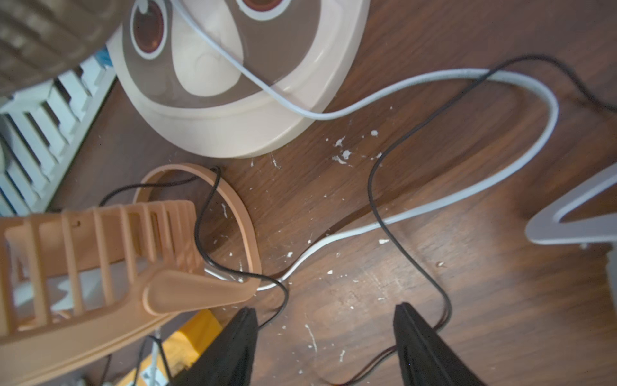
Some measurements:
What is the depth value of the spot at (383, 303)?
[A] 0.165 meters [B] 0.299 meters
A
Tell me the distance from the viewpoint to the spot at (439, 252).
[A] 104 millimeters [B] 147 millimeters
B
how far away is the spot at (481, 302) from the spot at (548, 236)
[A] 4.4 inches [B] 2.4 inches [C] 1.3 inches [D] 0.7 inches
B
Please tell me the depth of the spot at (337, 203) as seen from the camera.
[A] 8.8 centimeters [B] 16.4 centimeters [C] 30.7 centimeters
B
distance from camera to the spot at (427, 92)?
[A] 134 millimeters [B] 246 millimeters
A
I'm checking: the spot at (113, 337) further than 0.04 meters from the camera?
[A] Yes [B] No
A
